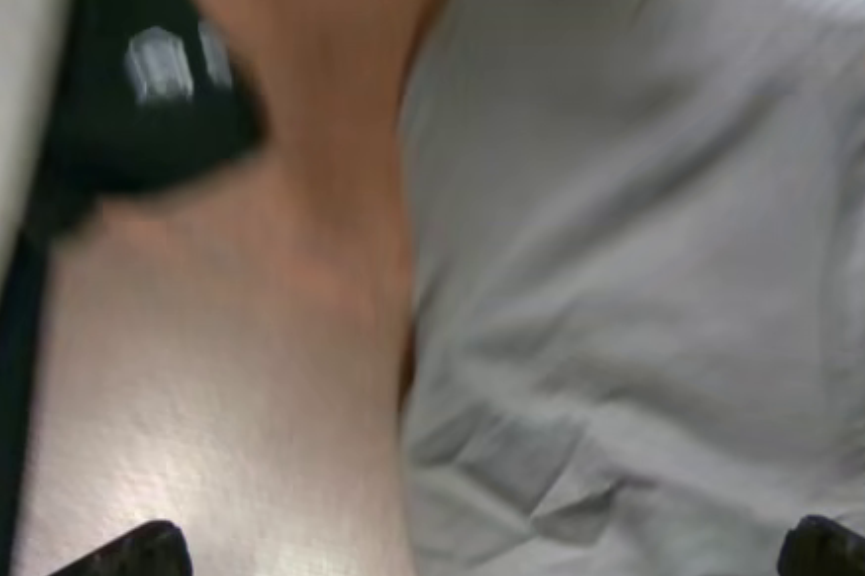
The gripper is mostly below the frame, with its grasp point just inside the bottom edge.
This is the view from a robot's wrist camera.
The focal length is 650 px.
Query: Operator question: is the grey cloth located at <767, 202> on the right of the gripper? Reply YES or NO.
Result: YES
